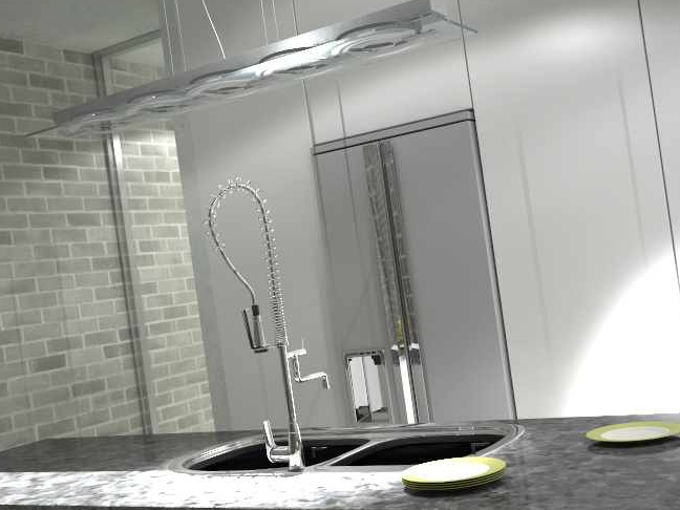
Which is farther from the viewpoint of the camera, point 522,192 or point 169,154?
point 169,154

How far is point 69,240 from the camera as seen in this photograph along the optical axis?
17.3 feet

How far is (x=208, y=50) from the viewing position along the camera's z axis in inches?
171

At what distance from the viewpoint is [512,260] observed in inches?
143

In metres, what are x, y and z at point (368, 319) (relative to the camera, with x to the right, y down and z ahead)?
(0.12, 0.27, 3.92)

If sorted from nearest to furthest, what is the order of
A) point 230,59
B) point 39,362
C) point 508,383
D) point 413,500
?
point 413,500 → point 230,59 → point 508,383 → point 39,362

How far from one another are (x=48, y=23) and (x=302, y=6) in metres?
1.65

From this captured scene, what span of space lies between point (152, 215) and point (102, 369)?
94 centimetres

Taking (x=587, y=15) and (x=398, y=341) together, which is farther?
(x=398, y=341)

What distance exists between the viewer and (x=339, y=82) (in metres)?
3.99

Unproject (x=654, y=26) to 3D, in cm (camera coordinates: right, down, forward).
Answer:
(111, -80, 332)

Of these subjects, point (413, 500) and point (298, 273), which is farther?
point (298, 273)

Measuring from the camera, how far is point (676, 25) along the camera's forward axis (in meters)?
3.28

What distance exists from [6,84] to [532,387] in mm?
3263

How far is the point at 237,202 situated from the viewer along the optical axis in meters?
4.30

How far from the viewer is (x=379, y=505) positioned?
182 cm

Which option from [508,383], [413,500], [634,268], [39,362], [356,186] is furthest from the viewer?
[39,362]

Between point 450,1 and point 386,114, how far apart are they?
52 centimetres

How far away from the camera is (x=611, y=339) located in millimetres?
3442

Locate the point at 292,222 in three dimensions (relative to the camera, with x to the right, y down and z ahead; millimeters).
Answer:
(-213, -142, 4148)

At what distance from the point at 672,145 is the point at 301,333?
1748 millimetres

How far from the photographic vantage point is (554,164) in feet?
11.6

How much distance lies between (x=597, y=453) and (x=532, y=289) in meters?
1.61
